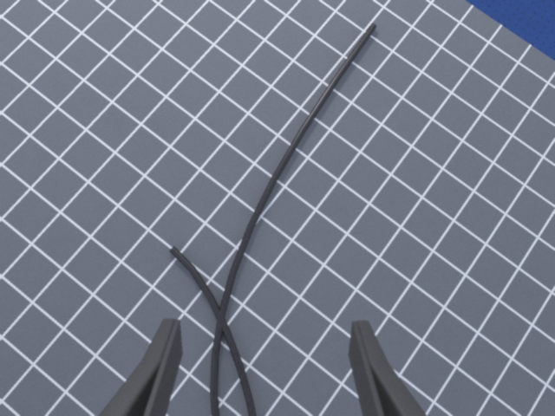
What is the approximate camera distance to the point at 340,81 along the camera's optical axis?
0.274 m

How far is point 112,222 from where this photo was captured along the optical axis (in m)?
0.249

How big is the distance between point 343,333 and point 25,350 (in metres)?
0.179

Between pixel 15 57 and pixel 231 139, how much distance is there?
0.489 ft

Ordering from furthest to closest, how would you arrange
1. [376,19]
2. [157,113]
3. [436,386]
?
[376,19]
[157,113]
[436,386]

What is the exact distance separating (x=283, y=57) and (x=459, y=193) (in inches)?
5.64

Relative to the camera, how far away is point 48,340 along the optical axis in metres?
0.234

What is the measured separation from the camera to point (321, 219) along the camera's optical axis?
25.5cm

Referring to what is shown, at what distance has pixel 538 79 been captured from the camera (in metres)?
0.281

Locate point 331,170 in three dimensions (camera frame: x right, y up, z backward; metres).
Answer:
(0.034, 0.024, -0.262)

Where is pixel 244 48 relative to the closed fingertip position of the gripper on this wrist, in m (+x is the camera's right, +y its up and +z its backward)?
(-0.018, 0.152, -0.127)

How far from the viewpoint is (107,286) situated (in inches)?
9.51

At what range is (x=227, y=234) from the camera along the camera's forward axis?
0.822 feet

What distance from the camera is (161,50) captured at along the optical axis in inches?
10.74

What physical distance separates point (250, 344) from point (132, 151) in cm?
13.7

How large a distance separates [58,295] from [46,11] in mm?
184

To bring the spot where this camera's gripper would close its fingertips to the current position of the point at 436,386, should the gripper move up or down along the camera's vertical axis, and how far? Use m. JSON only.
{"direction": "down", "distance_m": 0.056}

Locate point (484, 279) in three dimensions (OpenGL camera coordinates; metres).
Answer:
(0.125, -0.043, -0.252)

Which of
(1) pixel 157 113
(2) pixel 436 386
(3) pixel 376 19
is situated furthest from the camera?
(3) pixel 376 19

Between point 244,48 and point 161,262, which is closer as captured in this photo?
point 161,262

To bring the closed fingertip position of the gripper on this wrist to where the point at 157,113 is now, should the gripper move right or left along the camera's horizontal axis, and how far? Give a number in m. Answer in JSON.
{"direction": "left", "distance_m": 0.072}

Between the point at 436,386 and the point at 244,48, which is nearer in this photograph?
the point at 436,386

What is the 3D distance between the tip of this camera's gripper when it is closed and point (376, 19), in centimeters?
23.2

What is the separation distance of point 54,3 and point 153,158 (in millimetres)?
128

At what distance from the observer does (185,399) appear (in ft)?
0.759

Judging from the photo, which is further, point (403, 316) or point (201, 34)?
point (201, 34)

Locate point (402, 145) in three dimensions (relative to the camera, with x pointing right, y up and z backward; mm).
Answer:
(80, 40, -267)
